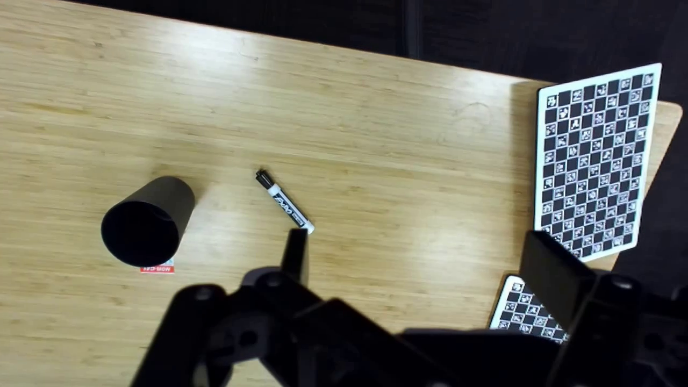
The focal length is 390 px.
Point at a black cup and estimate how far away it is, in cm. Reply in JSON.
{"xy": [147, 219], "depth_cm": 54.4}
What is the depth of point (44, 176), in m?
0.54
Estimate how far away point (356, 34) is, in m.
1.31
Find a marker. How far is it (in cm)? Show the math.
Location: (264, 179)
Edges: (258, 171), (311, 232)
Size in pixels = √((311 - 258)² + (232 - 171)²) = 81 px
Actual size ≈ 12.3 cm
Distance from the camera = focal length · actual size / size in pixels = 390 · 12.3 / 81 = 59.2 cm
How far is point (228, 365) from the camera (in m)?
0.11
